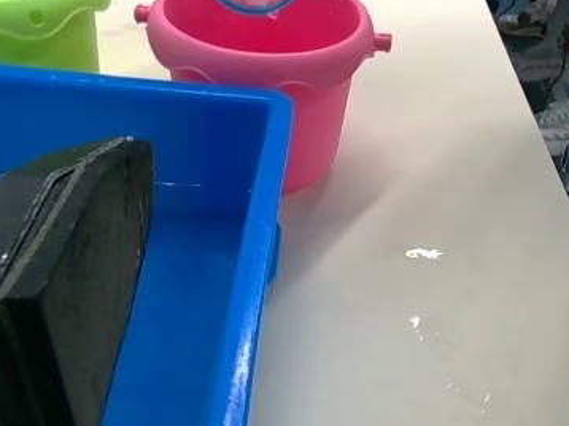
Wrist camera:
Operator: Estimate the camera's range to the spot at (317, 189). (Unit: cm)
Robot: approximately 34.5 cm
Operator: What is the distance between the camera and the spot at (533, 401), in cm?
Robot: approximately 24.5 cm
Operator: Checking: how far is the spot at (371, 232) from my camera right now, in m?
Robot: approximately 0.322 m
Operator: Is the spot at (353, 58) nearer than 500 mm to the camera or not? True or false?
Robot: true
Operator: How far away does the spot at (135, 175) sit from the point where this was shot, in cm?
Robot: approximately 9.0 cm
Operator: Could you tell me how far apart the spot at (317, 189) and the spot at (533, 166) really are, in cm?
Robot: approximately 14.1 cm
